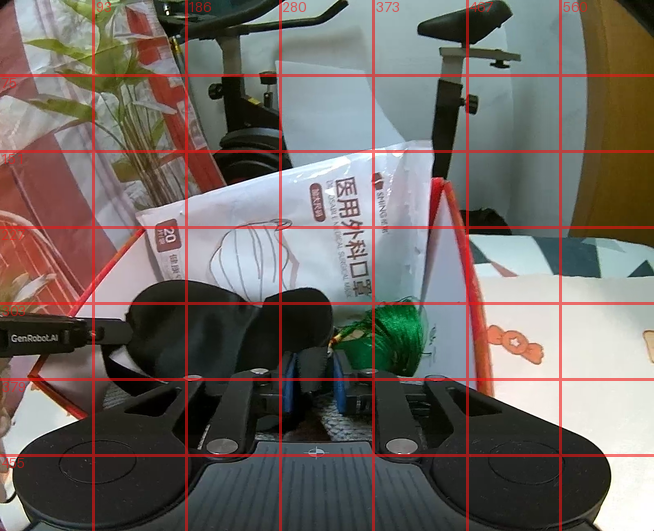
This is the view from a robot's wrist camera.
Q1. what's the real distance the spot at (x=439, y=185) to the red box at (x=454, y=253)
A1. About 75 mm

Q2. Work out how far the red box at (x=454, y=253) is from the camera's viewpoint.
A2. About 163 mm

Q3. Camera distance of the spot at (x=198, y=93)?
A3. About 826 mm

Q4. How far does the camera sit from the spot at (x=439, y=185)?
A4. About 209 mm

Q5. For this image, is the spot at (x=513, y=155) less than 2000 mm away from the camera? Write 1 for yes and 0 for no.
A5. 1

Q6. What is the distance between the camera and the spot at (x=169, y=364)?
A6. About 206 mm

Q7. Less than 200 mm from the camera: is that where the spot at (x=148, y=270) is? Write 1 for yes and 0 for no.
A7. 0

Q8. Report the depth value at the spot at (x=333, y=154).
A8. About 735 mm

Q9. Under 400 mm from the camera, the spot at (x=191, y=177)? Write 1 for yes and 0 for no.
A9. 0

